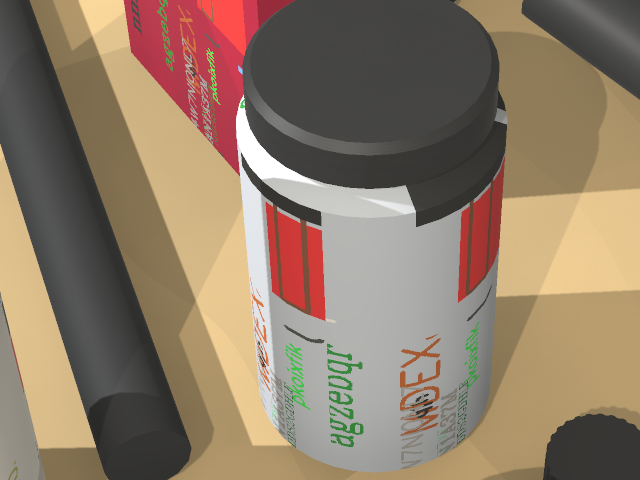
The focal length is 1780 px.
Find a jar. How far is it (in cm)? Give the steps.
Pixel: (372, 225)
Endpoints: (245, 236), (499, 236)
Size in the image = 499 - 245 = 254 px
Physical size ≈ 6.5 cm
Depth = focal length × physical size / size in the image = 1780 × 6.5 / 254 = 45.6 cm
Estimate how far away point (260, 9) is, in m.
0.511
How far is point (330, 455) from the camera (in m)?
0.494
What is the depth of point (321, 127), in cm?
41.3
